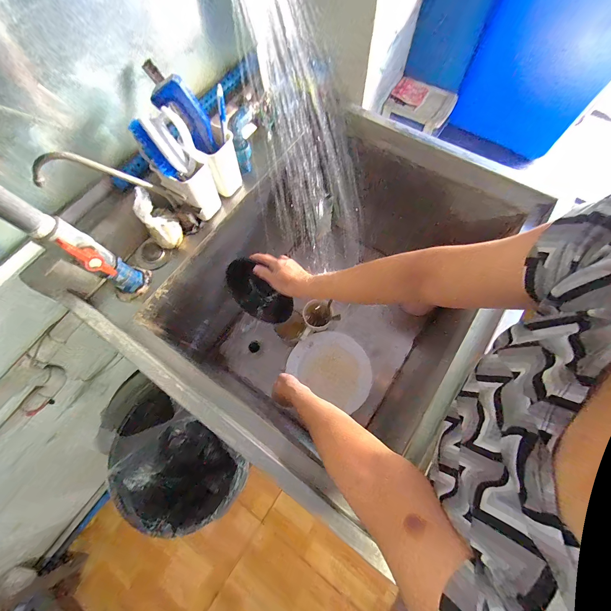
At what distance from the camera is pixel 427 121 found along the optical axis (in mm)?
808

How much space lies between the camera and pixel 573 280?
22.3 centimetres

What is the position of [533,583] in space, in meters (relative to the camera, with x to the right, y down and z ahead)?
(0.128, 0.156, 0.157)

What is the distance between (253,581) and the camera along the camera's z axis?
3.806ft

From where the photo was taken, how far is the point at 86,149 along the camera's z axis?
491 mm

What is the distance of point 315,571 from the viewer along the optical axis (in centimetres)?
114.6

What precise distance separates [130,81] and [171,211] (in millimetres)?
210

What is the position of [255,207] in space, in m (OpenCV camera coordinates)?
(-0.164, -0.323, 0.925)

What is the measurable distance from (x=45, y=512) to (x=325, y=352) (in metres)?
1.322

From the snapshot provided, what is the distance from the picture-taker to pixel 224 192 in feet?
1.942

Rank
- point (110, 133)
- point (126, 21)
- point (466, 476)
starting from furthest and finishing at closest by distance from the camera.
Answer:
1. point (110, 133)
2. point (126, 21)
3. point (466, 476)

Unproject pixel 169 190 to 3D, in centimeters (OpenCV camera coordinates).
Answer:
(-25.3, -21.3, 51.9)

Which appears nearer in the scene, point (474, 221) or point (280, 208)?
point (474, 221)

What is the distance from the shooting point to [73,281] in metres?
0.524

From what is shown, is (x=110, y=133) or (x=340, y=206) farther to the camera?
(x=340, y=206)

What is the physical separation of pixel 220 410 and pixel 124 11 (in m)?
0.619

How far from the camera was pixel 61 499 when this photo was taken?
1185 mm

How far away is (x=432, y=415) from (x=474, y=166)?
511 millimetres

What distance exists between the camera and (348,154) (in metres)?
0.719

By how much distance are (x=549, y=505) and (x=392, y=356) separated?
73.0cm

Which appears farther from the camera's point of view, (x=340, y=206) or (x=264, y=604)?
(x=264, y=604)

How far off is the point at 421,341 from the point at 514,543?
0.712 metres

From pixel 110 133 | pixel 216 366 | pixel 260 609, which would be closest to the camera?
pixel 110 133
